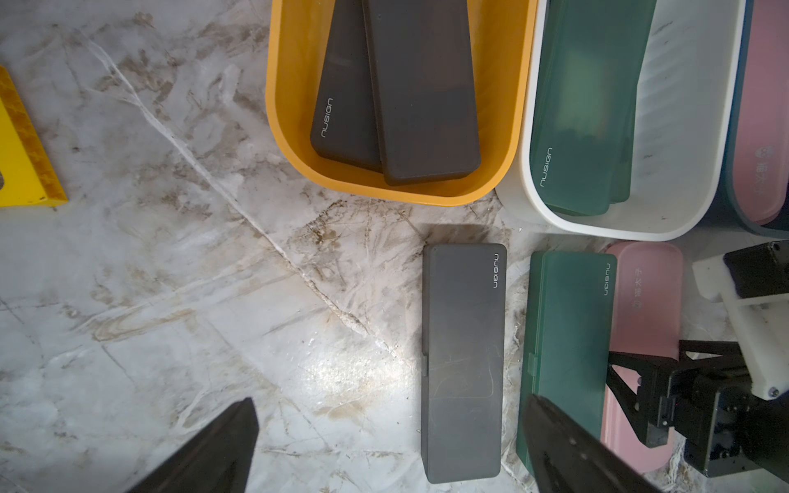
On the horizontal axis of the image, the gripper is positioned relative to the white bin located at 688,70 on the left.
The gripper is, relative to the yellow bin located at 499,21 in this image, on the left.
